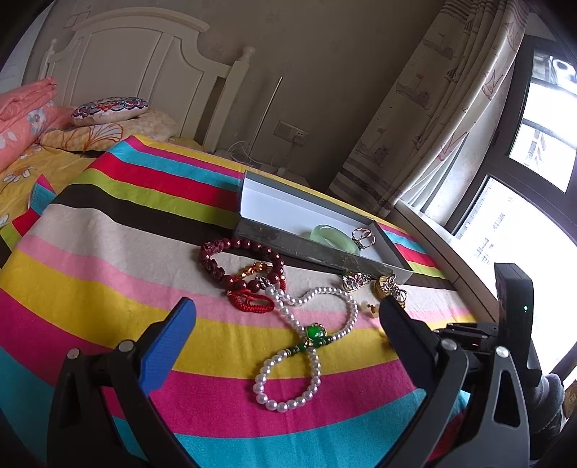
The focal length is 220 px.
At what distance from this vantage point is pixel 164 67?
729 millimetres

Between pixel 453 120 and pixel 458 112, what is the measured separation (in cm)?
4.3

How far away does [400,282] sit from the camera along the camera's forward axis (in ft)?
1.093

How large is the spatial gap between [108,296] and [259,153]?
43.82 inches

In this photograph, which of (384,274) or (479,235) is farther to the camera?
(479,235)

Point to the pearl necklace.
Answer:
(307,335)

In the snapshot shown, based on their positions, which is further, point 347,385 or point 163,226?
point 163,226

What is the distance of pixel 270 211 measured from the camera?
34.4 cm

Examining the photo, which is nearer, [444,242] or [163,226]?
[163,226]

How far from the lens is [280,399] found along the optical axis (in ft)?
0.402

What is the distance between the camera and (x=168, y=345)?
0.077m

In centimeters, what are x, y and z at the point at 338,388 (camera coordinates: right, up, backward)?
(4.1, -12.2, -14.5)

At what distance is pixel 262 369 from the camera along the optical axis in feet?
0.439

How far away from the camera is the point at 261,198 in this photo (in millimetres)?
369

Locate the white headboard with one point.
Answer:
[144, 65]

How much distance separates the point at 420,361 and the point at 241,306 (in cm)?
14.3

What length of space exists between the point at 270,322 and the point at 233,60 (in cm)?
116.8

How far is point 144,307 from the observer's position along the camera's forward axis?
0.436 feet

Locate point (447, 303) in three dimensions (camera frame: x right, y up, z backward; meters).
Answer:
(0.342, -0.143, -0.369)
